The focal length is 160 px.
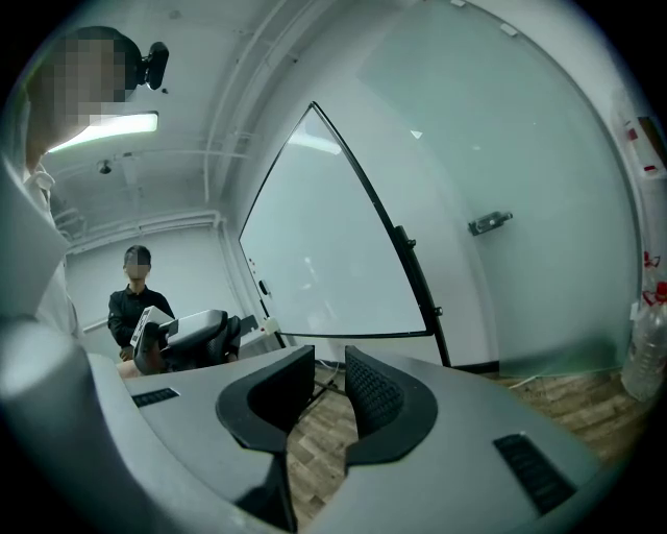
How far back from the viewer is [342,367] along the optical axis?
1.776 meters

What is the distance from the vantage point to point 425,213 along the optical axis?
86.7 cm

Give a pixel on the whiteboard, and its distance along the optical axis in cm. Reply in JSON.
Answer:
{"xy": [323, 260], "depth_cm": 65.9}

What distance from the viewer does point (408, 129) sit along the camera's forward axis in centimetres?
74.6

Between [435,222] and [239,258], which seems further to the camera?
[239,258]

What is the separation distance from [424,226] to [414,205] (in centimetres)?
14.8

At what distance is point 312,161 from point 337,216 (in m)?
0.253

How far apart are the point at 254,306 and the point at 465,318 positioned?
2.875 meters

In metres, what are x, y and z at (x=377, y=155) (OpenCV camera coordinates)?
(0.313, -0.790, 0.942)

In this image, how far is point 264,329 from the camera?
118.4cm

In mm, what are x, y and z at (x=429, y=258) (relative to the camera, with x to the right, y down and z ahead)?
(623, -70, 920)

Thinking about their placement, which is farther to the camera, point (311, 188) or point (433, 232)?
point (433, 232)

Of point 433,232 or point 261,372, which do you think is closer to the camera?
point 261,372

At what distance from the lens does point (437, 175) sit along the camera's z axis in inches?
28.91

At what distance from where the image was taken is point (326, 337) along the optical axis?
81.1 centimetres

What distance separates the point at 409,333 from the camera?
0.481 meters

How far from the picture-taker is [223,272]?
2431 mm

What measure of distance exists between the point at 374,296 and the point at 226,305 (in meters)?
2.644
